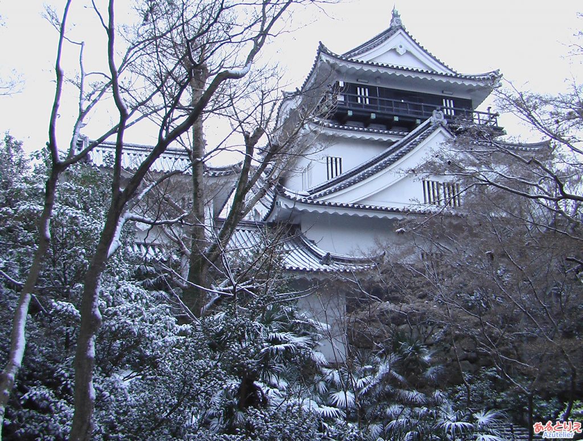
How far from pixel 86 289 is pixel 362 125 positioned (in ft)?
52.2

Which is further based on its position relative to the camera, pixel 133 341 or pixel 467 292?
pixel 467 292

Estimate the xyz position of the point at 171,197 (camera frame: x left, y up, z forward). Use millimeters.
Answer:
(2268, 424, 10305)

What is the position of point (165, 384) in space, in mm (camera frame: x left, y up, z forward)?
(1344, -1750, 5828)

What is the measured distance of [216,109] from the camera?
6.64 meters

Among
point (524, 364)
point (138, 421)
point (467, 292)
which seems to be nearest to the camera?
point (138, 421)

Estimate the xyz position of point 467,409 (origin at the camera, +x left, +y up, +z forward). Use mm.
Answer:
(-2675, -2865, 8305)

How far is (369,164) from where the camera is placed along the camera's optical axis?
51.4ft

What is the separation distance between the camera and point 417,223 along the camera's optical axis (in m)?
11.2

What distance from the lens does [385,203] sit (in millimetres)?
14922

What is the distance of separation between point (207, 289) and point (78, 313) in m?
1.55

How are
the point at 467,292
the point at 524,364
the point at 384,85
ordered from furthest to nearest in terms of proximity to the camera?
the point at 384,85, the point at 467,292, the point at 524,364

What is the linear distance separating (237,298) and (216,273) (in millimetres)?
2651

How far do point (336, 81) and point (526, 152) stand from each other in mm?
6582

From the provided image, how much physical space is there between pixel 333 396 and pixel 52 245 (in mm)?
4354

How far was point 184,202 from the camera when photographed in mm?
11445

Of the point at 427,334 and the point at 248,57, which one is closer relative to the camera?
the point at 248,57

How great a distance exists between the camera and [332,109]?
10898 mm

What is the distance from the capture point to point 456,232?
12500 mm

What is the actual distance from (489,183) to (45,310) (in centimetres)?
630

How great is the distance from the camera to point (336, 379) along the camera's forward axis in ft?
27.1

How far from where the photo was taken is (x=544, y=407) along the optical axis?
26.6 ft
